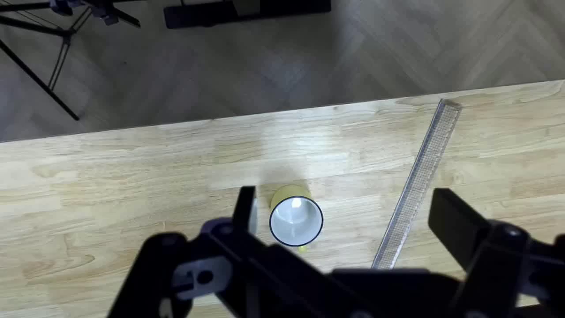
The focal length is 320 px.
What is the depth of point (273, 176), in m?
0.637
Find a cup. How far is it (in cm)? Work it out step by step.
Pixel: (297, 217)
Edge pixels: (296, 185), (296, 246)
Size in the image = 246 − 185 = 61 px
Actual size ≈ 11.3 cm
Depth = focal length × actual size / size in the image = 320 × 11.3 / 61 = 59.3 cm
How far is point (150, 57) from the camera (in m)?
1.204
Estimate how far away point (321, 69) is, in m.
1.266
